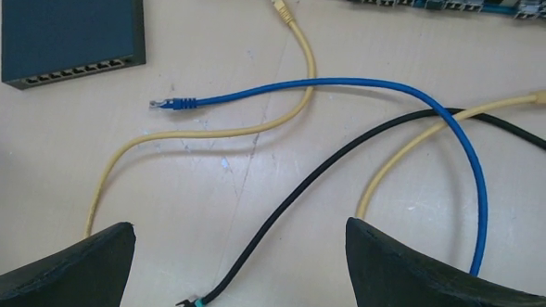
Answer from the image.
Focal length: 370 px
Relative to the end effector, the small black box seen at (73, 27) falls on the left.
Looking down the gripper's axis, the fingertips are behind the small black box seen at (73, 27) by twenty-eight centimetres.
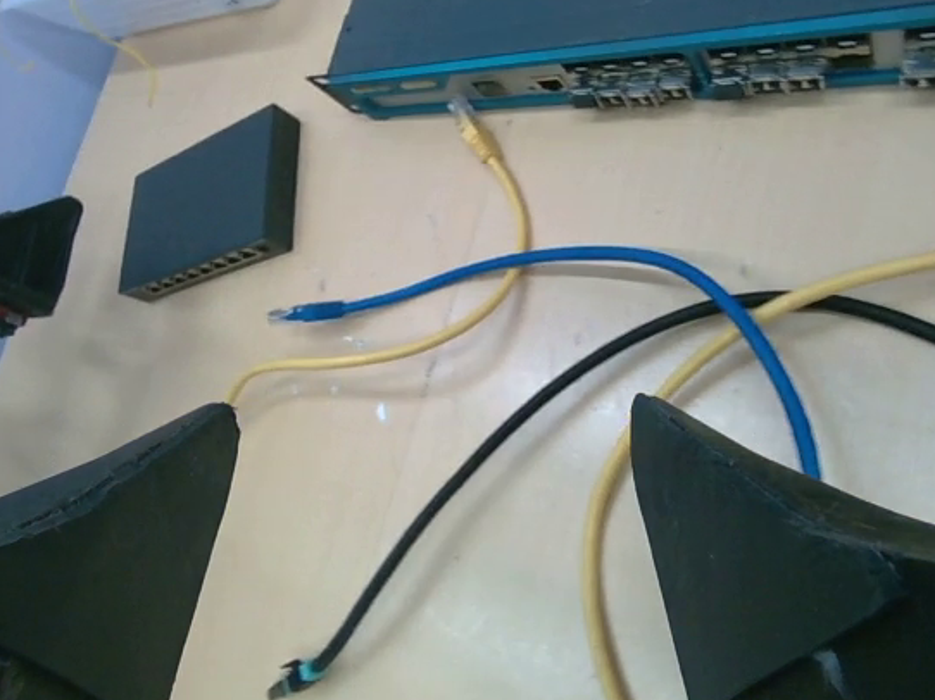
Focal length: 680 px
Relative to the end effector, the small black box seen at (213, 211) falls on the left.
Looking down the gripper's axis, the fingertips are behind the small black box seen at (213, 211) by twenty-seven centimetres.
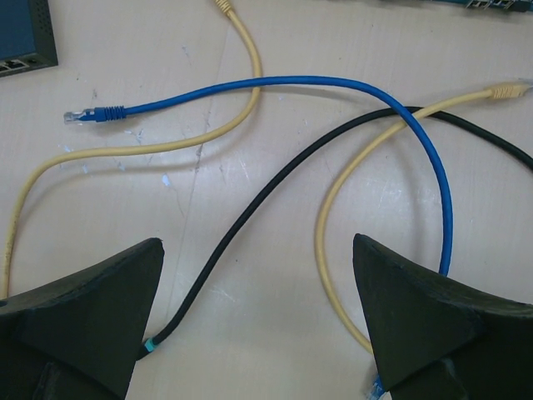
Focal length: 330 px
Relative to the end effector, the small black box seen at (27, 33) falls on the left.
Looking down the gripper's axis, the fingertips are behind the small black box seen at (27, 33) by eighteen centimetres.
